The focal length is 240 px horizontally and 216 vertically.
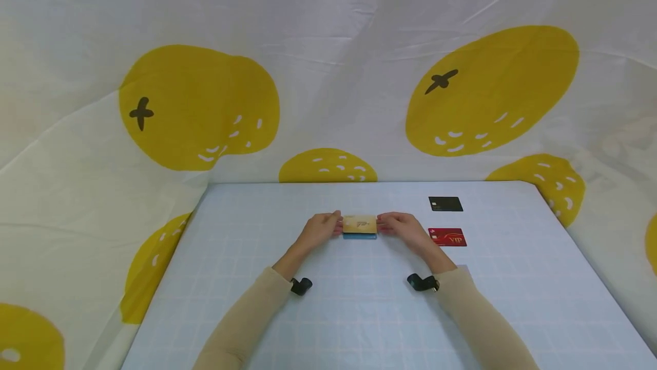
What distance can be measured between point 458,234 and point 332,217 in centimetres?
34.6

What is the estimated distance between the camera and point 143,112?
0.43 meters

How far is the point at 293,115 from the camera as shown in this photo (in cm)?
54.3

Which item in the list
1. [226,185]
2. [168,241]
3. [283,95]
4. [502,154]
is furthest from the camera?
[226,185]

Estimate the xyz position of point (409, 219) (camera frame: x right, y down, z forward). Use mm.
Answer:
(179, 89, 533)

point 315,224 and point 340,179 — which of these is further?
point 340,179

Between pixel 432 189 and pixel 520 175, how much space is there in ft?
0.84

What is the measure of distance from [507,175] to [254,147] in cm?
74.1

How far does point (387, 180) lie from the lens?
75.3 centimetres

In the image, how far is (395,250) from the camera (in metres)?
0.59

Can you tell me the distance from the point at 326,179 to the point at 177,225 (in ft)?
1.38

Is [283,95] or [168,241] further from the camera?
[168,241]

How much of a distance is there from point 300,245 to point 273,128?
316 mm

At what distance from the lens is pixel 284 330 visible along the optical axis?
48.3 cm

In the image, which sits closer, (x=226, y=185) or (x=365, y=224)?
(x=365, y=224)

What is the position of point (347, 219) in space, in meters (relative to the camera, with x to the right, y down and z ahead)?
(0.048, 0.103, 0.621)

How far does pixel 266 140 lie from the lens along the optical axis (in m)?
0.61

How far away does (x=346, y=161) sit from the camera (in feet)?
2.21

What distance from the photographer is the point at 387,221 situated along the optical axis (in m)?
0.56

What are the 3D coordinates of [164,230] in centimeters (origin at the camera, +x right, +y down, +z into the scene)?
(-36.6, 11.4, 52.6)

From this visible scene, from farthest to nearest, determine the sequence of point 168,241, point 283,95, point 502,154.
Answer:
point 502,154, point 168,241, point 283,95

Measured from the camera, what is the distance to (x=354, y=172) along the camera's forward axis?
71.4 centimetres

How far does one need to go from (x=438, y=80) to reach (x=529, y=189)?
51.4 cm
